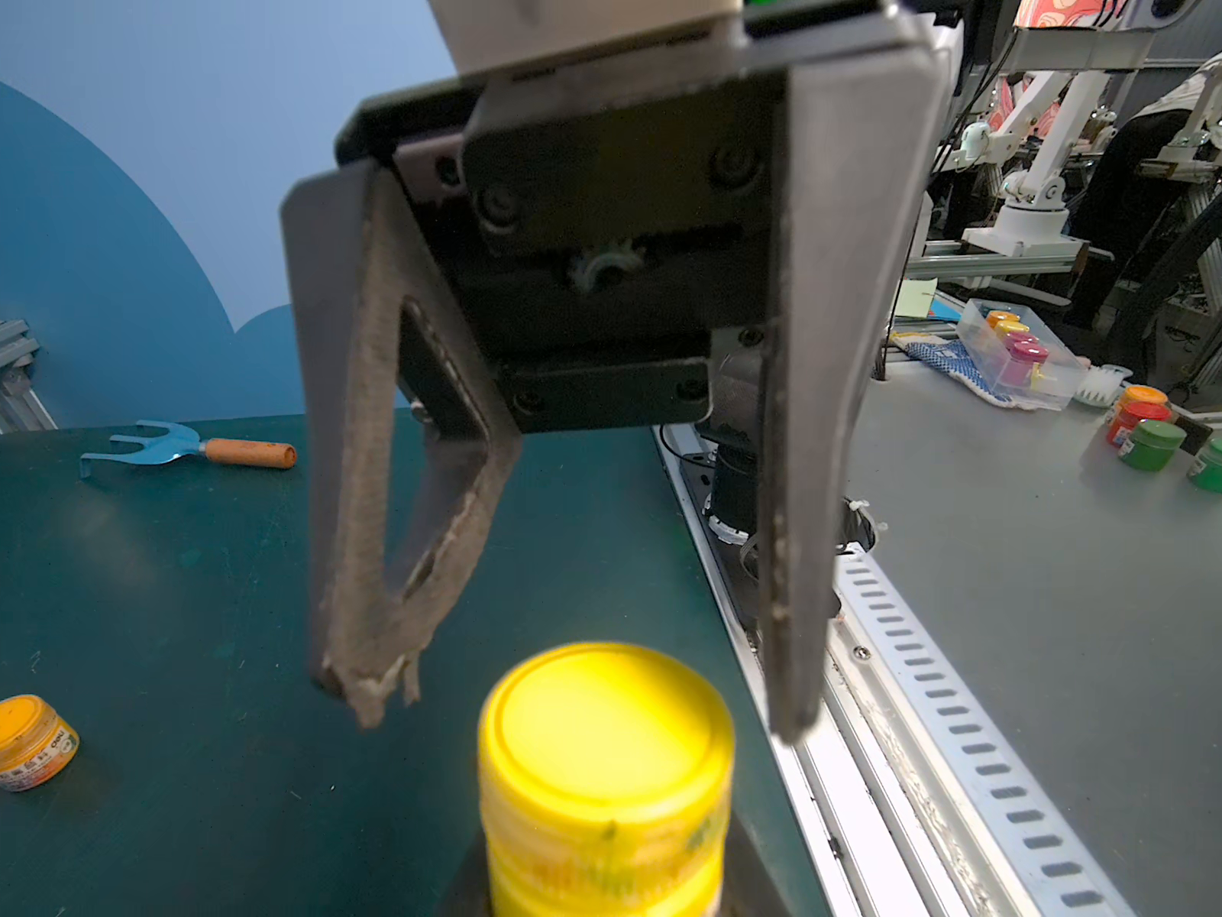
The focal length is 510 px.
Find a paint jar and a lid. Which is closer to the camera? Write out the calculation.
Paint jar: at (604, 724), depth ≈ 6.8 cm
Lid: at (1158, 434), depth ≈ 49.4 cm
Comparison: 6.8 < 49.4
Closer to the camera: paint jar
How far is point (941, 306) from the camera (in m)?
0.817
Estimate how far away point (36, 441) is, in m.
0.518
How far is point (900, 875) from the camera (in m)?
0.238
